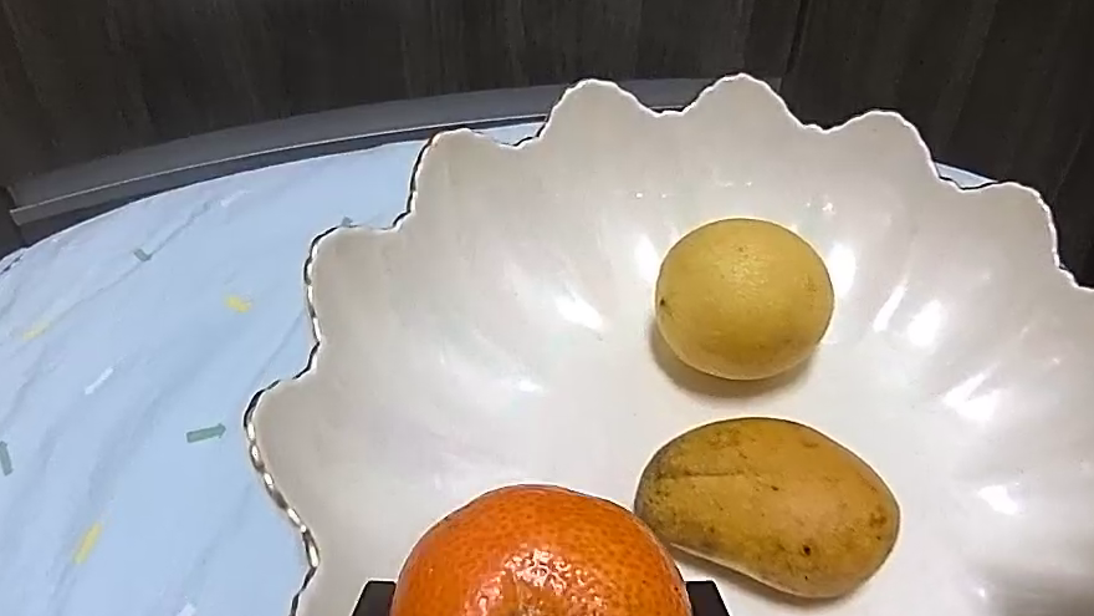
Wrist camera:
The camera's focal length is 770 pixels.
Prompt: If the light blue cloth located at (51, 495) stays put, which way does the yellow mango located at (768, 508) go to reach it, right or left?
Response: Left

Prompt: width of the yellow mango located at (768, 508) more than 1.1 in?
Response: Yes

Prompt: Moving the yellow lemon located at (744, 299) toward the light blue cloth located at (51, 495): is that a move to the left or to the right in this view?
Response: Left

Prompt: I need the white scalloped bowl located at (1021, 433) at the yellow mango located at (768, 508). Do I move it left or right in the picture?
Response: Left

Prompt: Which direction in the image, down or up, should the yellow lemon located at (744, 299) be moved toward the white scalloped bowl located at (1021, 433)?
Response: Down

